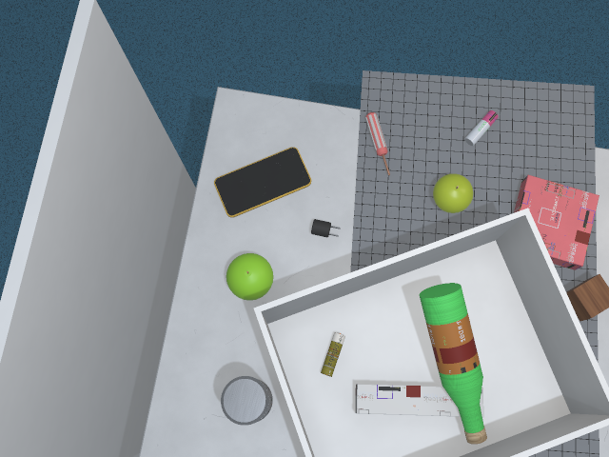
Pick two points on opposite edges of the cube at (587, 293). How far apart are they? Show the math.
Physical span ≈ 5.1 cm
Edges: (581, 282), (599, 313)
Span in pixels = √((599 - 581)² + (313 - 282)²) = 36 px
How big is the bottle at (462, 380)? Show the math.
Physical span ≈ 23.7 cm
Edges: (438, 284), (478, 443)
Span in pixels = √((478 - 438)² + (443 - 284)²) = 164 px
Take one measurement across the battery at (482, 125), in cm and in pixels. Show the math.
Physical span ≈ 6.9 cm
Edges: (467, 143), (494, 112)
Span in pixels = √((494 - 467)² + (143 - 112)²) = 41 px
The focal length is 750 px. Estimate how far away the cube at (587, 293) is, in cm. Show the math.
Distance = focal length · physical span / span in pixels = 750 · 5.1 / 36 = 106.2 cm
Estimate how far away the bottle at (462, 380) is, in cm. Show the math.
Distance = focal length · physical span / span in pixels = 750 · 23.7 / 164 = 108.4 cm
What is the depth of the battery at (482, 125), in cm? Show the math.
Distance = focal length · physical span / span in pixels = 750 · 6.9 / 41 = 126.2 cm
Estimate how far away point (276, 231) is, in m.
1.194
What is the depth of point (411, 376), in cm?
113.8
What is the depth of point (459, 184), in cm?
115.0
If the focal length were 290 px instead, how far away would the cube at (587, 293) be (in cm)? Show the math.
Distance = focal length · physical span / span in pixels = 290 · 5.1 / 36 = 41.1 cm
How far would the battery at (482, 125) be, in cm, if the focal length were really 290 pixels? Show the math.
Distance = focal length · physical span / span in pixels = 290 · 6.9 / 41 = 48.8 cm
